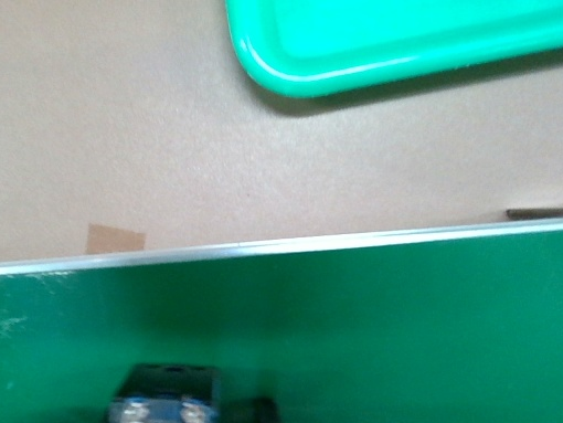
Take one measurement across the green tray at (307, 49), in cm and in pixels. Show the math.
True size ≈ 12.6 cm
Edge pixels: (235, 48), (550, 48)
Apparent size = 550 - 235 = 315 px
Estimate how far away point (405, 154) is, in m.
0.197
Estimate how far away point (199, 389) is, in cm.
12.5
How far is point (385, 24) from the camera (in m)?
0.189
